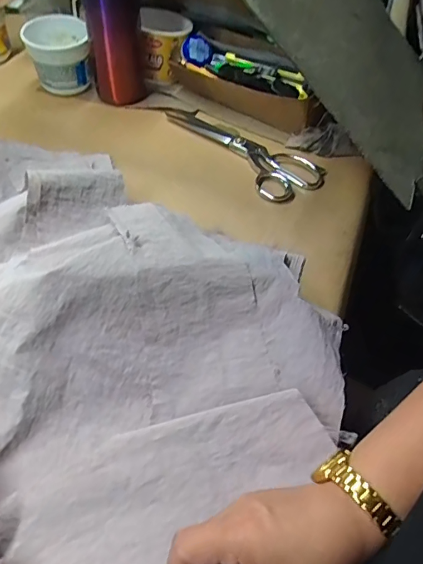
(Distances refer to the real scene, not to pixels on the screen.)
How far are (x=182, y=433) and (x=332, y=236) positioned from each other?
0.278 metres

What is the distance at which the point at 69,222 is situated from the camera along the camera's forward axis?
420 millimetres

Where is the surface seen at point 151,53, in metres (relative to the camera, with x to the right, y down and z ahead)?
(-0.086, -0.329, 0.638)

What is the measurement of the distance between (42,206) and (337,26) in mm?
402

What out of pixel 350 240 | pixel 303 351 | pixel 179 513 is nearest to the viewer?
pixel 179 513

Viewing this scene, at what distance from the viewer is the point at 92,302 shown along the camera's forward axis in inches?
13.07

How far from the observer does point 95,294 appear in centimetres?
33.1

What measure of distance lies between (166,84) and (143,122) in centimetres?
7.9

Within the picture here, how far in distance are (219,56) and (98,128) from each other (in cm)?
19.9

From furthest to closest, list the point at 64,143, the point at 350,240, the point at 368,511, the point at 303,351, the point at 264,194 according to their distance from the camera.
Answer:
the point at 64,143, the point at 264,194, the point at 350,240, the point at 303,351, the point at 368,511

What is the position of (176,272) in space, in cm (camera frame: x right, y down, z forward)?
(-2.8, -0.7, 35.5)

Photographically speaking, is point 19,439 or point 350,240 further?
point 350,240

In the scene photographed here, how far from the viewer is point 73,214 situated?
42.5 centimetres

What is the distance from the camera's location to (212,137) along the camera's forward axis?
0.604m

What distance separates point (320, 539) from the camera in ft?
0.795

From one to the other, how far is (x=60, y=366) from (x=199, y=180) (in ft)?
1.055

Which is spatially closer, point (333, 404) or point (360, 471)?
point (360, 471)

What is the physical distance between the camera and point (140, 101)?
2.197 ft

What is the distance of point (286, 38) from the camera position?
45.0 cm

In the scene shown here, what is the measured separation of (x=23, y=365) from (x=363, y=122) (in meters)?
0.449

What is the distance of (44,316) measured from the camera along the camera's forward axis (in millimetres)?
321

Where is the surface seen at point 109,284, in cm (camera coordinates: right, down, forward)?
(-7.7, 0.2, 33.5)

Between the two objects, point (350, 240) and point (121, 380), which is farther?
point (350, 240)
